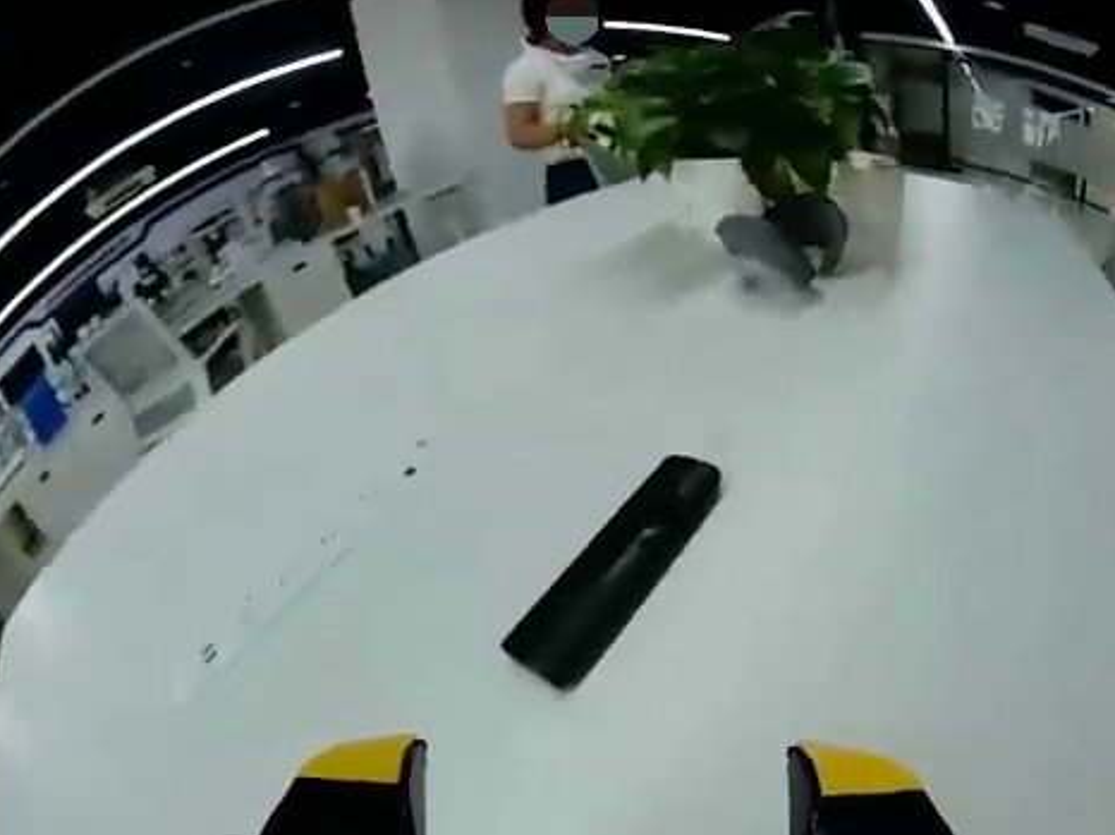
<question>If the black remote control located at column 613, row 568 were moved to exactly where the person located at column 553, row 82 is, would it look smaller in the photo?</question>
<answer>Yes.</answer>
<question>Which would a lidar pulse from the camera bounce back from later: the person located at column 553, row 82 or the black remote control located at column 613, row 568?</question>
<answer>The person.</answer>
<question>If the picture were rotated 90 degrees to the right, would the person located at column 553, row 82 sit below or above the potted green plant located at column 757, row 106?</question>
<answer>Above.</answer>
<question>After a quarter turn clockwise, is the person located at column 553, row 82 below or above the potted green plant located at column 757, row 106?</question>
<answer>Above.</answer>
